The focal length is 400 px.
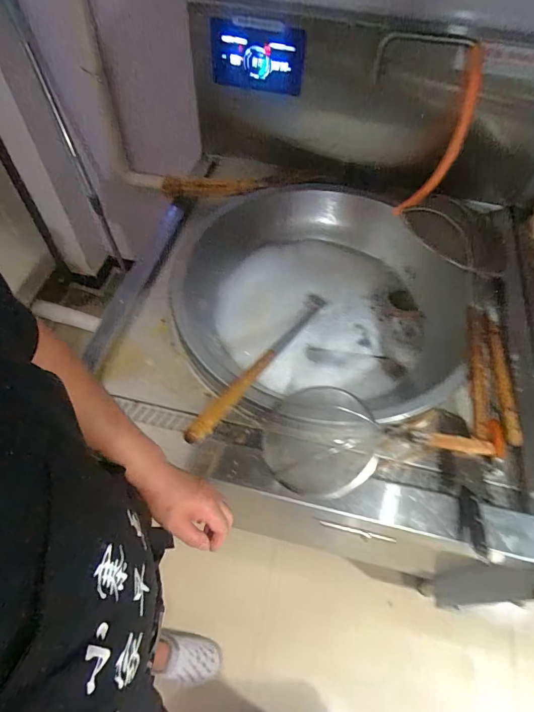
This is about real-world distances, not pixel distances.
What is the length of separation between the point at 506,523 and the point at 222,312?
0.816 meters

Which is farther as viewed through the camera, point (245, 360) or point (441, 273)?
point (441, 273)

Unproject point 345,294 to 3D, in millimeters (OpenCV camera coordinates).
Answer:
(227, -176, 1144)

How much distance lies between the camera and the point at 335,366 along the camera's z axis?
102.3 cm

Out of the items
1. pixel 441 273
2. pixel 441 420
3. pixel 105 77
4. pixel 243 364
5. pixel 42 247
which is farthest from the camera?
pixel 42 247

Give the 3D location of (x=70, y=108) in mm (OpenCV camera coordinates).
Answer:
(-662, -835, 1340)

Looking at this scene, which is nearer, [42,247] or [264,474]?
[264,474]

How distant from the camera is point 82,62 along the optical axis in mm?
1209

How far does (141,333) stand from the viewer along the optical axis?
983mm

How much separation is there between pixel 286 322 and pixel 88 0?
101.0cm

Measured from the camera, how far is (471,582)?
98.6 cm

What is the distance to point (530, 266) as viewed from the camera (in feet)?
3.707

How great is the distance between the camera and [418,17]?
964 mm

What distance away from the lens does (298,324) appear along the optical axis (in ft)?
3.554

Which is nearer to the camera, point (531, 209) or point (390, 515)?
point (390, 515)

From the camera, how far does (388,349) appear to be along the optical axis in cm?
108.5

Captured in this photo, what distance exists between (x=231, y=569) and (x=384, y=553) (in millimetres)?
501

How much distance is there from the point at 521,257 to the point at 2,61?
1682 millimetres

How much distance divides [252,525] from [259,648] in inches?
15.27

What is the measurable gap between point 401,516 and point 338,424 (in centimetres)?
20.0

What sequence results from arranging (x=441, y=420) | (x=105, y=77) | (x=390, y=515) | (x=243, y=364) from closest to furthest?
(x=390, y=515)
(x=441, y=420)
(x=243, y=364)
(x=105, y=77)

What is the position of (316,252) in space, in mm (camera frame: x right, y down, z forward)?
(150, -315, 1203)

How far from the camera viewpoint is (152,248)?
1737 millimetres
